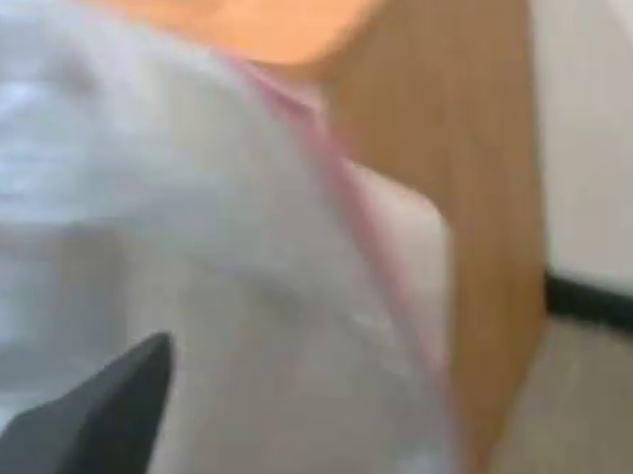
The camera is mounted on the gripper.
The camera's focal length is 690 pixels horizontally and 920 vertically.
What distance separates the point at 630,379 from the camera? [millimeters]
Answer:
Depth: 789 millimeters.
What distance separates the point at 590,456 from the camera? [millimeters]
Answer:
Depth: 741 millimeters.
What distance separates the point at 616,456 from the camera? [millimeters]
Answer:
Depth: 731 millimeters.
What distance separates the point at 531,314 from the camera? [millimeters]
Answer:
Depth: 842 millimeters.
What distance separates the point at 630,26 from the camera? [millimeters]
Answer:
Depth: 675 millimeters.
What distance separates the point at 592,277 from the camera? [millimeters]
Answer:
Depth: 861 millimeters.
